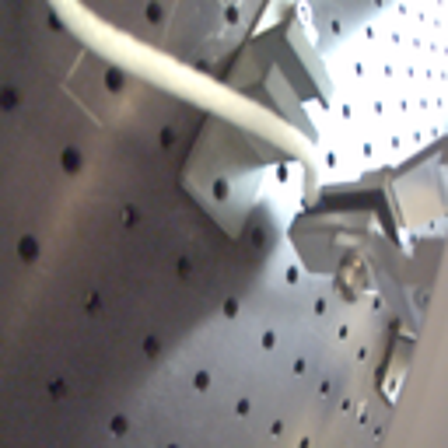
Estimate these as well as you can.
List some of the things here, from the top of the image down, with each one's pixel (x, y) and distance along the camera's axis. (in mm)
1. gray metal bracket: [278, 68], 113 mm
2. gray metal bracket: [397, 362], 218 mm

